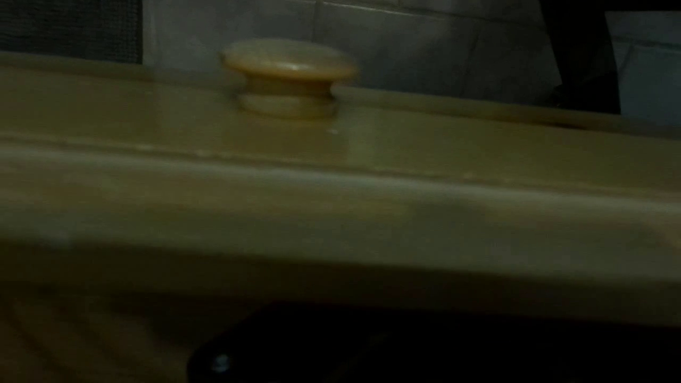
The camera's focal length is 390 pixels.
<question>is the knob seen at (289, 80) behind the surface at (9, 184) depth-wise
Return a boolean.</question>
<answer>true</answer>
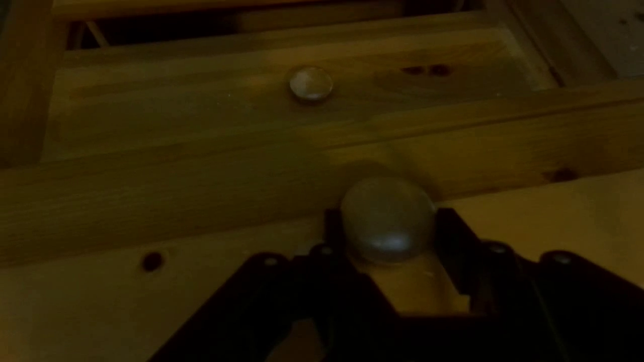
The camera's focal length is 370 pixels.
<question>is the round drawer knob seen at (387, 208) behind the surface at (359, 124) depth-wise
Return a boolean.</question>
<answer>false</answer>
